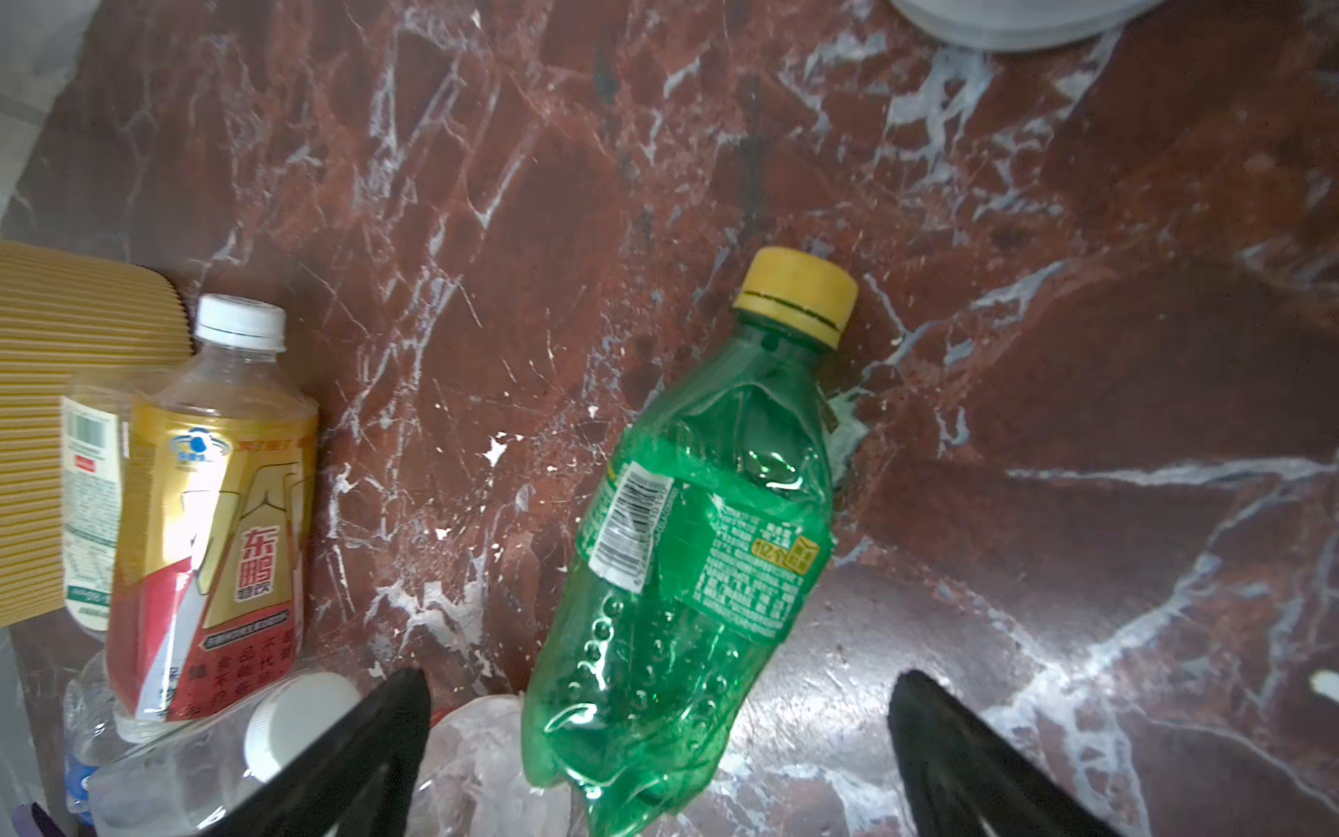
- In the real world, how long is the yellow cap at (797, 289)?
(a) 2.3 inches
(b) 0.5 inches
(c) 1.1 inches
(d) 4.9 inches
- c
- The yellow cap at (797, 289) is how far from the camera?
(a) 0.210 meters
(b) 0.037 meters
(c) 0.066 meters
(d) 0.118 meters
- d
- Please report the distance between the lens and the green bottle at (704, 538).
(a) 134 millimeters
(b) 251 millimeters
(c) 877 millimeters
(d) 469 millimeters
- a
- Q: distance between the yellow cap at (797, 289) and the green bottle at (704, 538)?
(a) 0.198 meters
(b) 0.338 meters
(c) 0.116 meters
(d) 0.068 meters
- d
